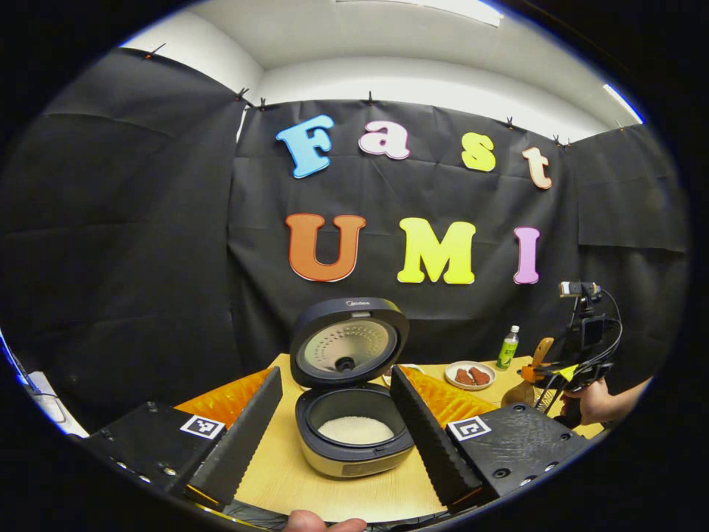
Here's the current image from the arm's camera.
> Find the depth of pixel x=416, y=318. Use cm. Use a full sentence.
The estimated depth of pixel x=416, y=318 from the camera is 90 cm.
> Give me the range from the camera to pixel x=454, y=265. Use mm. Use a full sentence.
Pixel x=454, y=265 sits 904 mm from the camera.
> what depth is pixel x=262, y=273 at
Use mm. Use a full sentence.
Seen from the camera, pixel x=262, y=273 lies at a depth of 881 mm.
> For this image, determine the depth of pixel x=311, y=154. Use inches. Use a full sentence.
Looking through the camera, pixel x=311, y=154 is about 35 in away.
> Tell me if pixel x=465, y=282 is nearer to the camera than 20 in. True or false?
False.
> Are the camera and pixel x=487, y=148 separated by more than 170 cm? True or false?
False.
